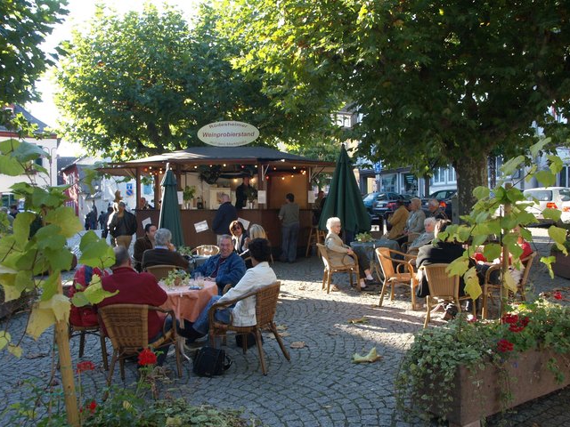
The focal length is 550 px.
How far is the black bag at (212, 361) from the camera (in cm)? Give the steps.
Endpoints: (192, 362), (232, 362)
Real size: about 36.8 cm
Size in the image = 232 - 192 = 40 px
Distance = focal length * real size / size in the image = 550 * 36.8 / 40 = 506.0 cm
